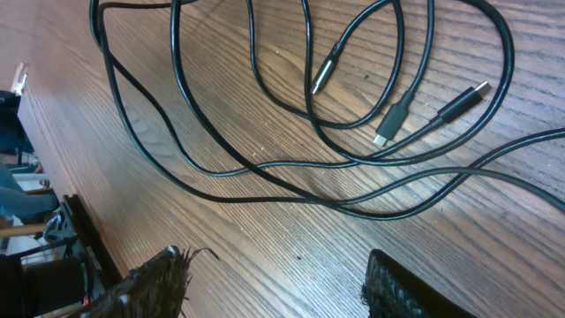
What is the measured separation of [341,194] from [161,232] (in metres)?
0.24

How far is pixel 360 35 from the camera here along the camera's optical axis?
216 millimetres

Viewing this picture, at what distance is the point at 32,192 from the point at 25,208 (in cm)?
27.0

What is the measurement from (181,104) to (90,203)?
269mm

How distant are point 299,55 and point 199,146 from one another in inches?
5.78

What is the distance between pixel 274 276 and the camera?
254mm

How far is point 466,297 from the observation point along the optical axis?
17.3cm

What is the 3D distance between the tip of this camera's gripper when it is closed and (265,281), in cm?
18.2

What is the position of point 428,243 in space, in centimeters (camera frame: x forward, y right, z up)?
(18.6, 9.7, -5.6)

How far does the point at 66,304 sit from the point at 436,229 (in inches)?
17.57

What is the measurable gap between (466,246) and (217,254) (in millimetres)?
220

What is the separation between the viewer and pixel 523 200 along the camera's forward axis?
0.16 meters

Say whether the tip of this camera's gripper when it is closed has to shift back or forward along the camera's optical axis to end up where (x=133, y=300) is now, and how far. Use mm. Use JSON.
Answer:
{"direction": "back", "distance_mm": 34}

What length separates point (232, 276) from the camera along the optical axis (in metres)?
0.28

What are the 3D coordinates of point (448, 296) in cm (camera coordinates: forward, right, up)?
(17.9, 10.6, -8.7)

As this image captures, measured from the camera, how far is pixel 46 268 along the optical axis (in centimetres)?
36.0

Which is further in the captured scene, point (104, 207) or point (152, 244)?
point (104, 207)

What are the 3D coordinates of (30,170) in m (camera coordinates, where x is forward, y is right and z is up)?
(2.699, -2.375, -0.121)

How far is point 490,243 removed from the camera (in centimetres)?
16.8

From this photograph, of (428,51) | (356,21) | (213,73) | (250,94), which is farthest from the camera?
(213,73)

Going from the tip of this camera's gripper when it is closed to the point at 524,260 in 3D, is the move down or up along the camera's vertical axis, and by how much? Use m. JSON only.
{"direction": "down", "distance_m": 0.023}

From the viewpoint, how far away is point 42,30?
0.62 meters

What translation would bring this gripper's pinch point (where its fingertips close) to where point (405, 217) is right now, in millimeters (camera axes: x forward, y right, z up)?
(100, 86, -6)

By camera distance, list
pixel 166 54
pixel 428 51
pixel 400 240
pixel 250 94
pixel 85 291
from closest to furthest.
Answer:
pixel 428 51 < pixel 400 240 < pixel 250 94 < pixel 166 54 < pixel 85 291

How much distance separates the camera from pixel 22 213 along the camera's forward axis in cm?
148.1

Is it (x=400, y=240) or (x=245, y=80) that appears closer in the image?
(x=400, y=240)

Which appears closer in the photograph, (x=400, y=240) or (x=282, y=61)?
(x=400, y=240)
